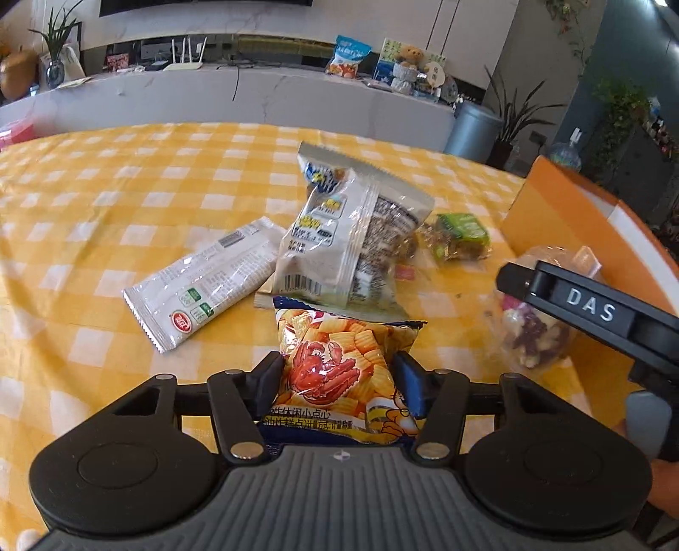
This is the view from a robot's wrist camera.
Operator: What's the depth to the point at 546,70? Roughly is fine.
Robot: 1412 mm.
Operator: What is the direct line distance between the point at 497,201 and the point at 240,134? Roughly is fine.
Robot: 383 mm.
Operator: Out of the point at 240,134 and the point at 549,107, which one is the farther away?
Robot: The point at 549,107.
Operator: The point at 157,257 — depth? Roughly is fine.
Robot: 214 mm.
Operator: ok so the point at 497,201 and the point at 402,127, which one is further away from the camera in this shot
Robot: The point at 402,127.
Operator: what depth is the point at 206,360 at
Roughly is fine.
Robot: 171 mm.
